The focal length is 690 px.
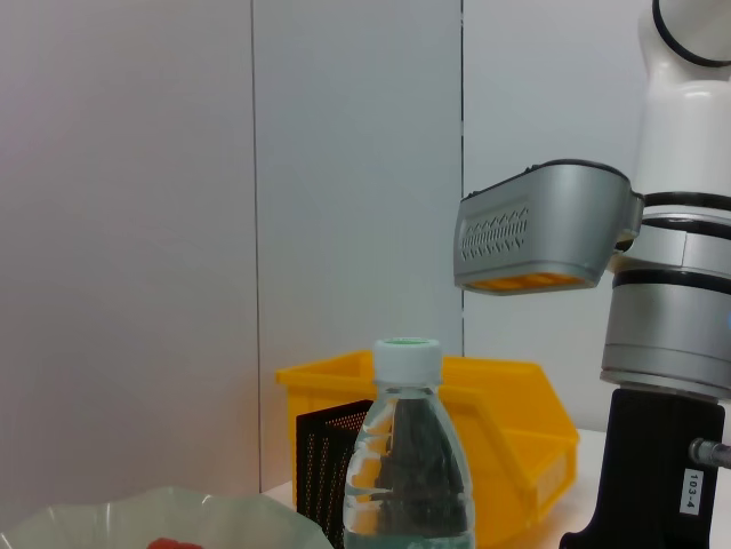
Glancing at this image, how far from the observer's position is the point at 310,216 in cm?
71.2

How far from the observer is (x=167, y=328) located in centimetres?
56.5

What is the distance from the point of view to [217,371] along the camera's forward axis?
609 mm

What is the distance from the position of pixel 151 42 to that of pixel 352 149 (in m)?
0.272

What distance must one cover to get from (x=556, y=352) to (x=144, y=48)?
0.630m

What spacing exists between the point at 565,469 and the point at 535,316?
1.245ft

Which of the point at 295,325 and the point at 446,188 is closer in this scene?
the point at 295,325

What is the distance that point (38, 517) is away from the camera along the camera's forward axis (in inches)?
17.02

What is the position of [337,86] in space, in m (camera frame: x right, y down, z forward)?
(-0.022, -0.206, 0.752)

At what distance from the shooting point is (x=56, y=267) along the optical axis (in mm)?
488

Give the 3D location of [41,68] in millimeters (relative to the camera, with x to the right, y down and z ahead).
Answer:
(-216, -143, 480)

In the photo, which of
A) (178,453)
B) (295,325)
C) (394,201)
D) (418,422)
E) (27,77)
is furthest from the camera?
(394,201)

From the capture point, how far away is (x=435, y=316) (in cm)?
92.7

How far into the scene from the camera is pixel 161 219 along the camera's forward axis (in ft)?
1.839

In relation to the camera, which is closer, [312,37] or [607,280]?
[312,37]

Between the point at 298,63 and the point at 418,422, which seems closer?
the point at 418,422

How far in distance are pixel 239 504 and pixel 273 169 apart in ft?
1.061

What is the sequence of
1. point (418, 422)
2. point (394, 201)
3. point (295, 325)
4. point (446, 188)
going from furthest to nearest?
point (446, 188) → point (394, 201) → point (295, 325) → point (418, 422)

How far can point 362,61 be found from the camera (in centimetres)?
79.0

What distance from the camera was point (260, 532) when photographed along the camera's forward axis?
1.495 ft

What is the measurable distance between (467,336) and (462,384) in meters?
0.346

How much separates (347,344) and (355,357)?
0.237 feet

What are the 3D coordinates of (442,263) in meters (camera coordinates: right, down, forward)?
(0.115, -0.019, 0.941)
